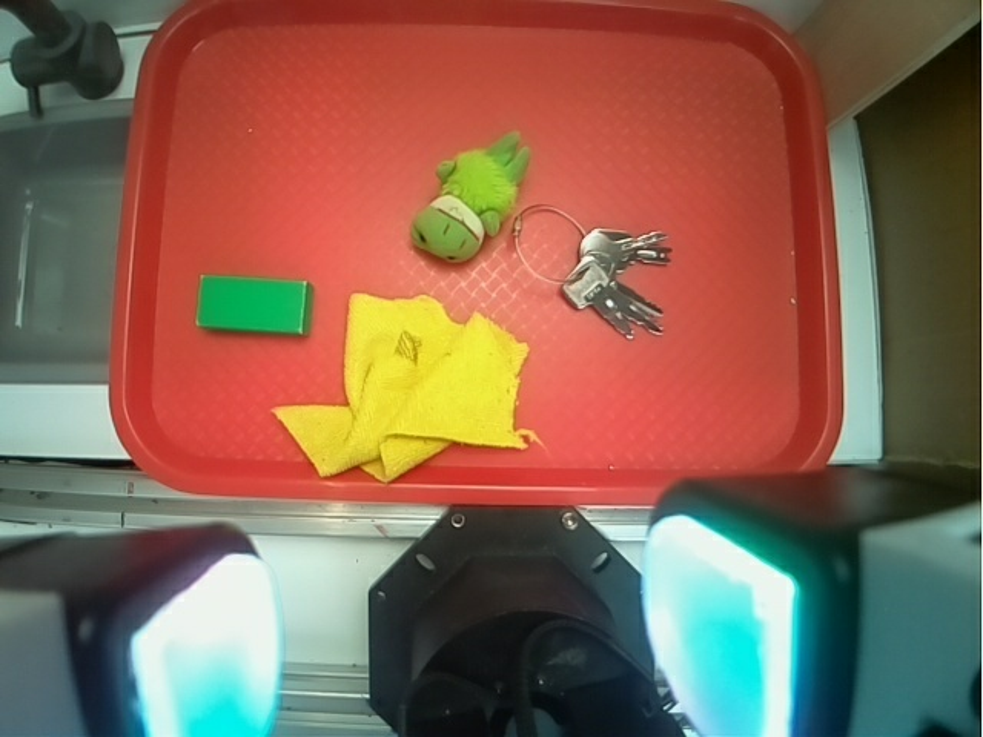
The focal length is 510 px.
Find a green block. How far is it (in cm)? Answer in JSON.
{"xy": [254, 303], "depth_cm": 27.2}
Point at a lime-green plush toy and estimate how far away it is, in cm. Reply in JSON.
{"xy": [469, 198], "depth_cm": 25.6}
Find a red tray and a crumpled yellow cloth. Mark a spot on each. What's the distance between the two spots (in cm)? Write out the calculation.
Red tray: pixel (738, 415), depth ≈ 28.7 cm
Crumpled yellow cloth: pixel (413, 384), depth ≈ 26.9 cm
Gap in the image plane ≈ 18.5 cm
Depth gap = 28.7 − 26.9 = 1.8 cm
Distance = √(gap in the image plane² + depth gap²) = √(18.5² + 1.8²) = 18.6 cm
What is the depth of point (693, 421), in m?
0.286
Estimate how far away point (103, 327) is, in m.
0.288
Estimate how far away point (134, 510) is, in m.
0.281
